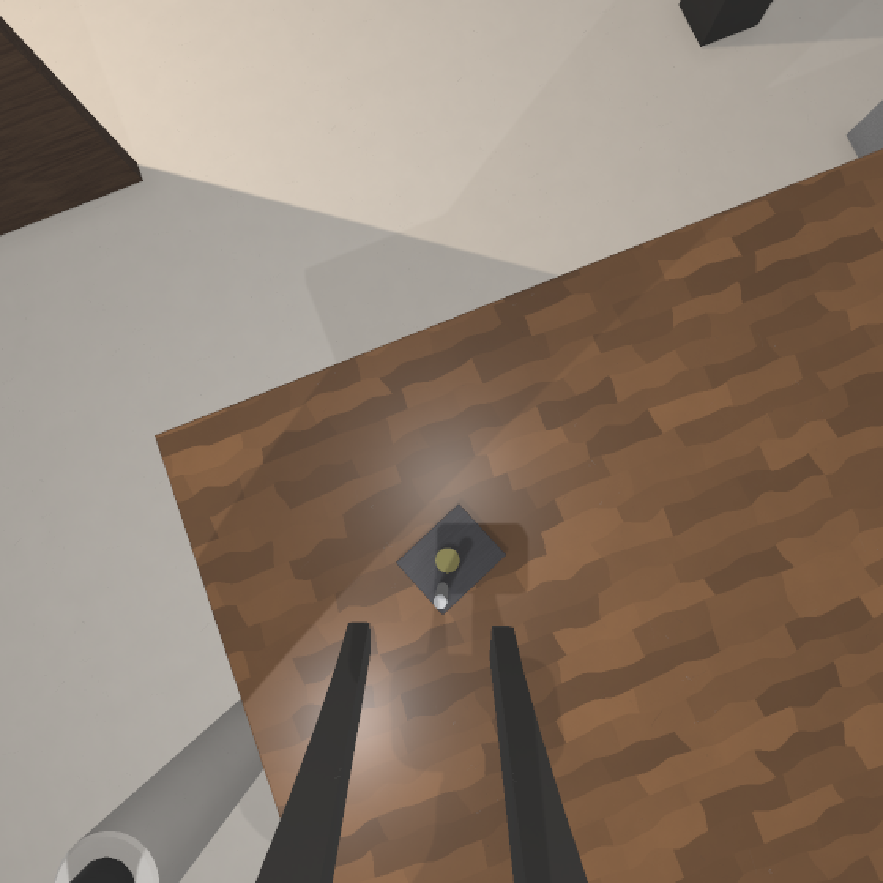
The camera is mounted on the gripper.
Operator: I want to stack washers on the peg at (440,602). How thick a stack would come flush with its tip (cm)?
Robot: 7 cm.
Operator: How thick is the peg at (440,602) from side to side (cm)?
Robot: 1 cm.
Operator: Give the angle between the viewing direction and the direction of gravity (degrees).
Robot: 7 degrees.
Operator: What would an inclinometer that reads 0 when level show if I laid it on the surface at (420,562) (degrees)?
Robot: 0 degrees.
